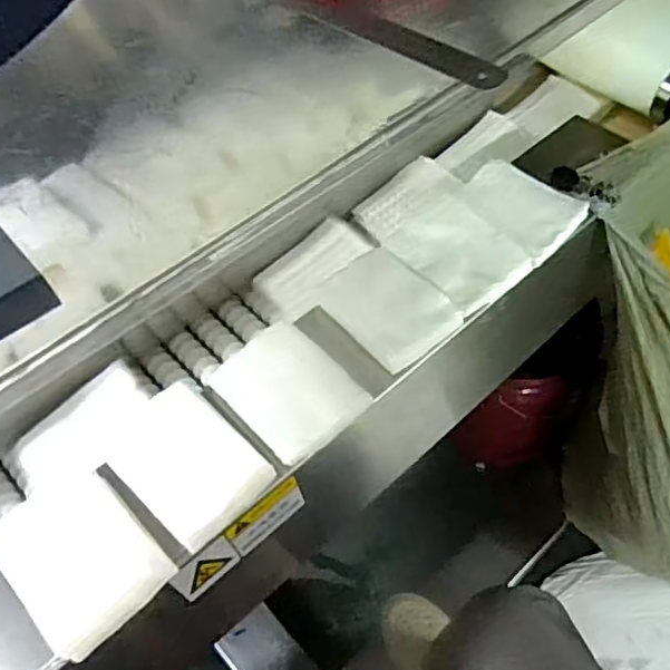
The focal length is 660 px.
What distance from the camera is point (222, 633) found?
113.0 centimetres

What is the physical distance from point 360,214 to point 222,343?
18.4 cm

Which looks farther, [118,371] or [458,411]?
[458,411]

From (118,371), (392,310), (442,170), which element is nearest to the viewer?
(392,310)

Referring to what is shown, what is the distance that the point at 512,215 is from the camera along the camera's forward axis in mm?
535

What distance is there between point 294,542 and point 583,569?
0.572 m

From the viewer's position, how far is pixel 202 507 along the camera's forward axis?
42.3cm

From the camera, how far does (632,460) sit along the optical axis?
0.846 meters

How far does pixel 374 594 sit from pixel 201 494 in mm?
987

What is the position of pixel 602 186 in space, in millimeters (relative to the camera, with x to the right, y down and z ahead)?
(237, -131, 578)

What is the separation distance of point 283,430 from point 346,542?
942 mm

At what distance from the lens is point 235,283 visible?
0.653 metres

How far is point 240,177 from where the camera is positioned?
1.896ft

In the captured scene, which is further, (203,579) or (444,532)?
(444,532)

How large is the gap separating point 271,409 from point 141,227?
7.61 inches

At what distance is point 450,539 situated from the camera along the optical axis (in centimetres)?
132.0

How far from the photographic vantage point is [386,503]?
133.9cm

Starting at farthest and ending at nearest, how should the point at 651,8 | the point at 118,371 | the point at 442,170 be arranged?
1. the point at 651,8
2. the point at 442,170
3. the point at 118,371

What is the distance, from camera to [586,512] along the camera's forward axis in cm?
110.6

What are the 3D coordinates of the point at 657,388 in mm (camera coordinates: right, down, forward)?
(347, 57, 685)

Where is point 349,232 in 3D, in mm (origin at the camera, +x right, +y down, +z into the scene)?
(15, -96, 631)

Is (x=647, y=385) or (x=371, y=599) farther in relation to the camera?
(x=371, y=599)

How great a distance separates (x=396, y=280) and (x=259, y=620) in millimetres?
828
